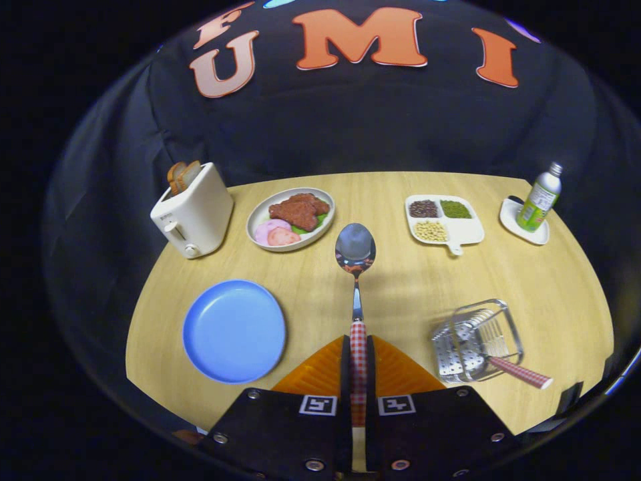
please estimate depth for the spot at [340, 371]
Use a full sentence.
The distance from the camera to the spot at [340, 371] is 3.6 in.
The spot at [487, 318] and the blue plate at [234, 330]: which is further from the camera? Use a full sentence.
Ranking the spot at [487, 318] and the blue plate at [234, 330] by depth, the farther comes out as the blue plate at [234, 330].
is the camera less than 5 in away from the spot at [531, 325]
Nope
